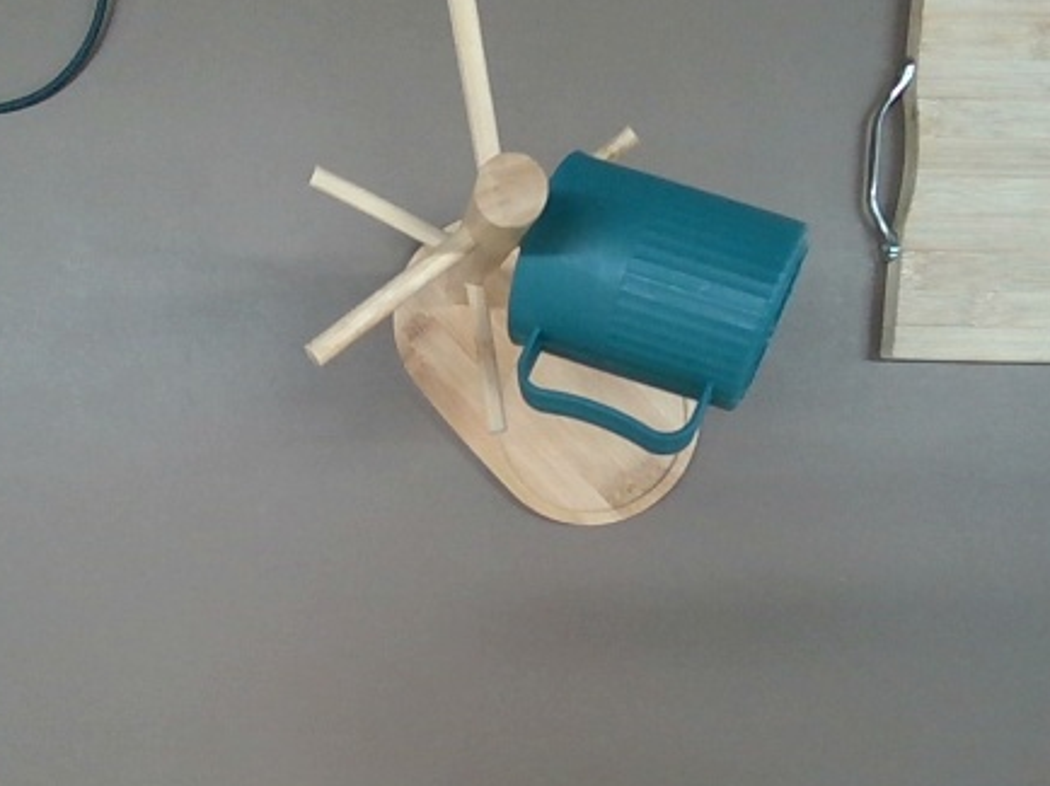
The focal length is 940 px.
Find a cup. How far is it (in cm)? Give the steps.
Pixel: (654, 281)
Edge pixels: (518, 260), (765, 351)
Apparent span = sqrt((765 - 518)^2 + (351 - 260)^2) = 263 px
Real span ≈ 10.0 cm
Depth = focal length * real span / apparent span = 940 * 10.0 / 263 = 35.7 cm
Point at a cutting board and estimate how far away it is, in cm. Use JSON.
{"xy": [993, 281], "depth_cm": 57.4}
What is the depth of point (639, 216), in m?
0.35
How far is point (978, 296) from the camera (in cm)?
57.5
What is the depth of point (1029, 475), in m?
0.61
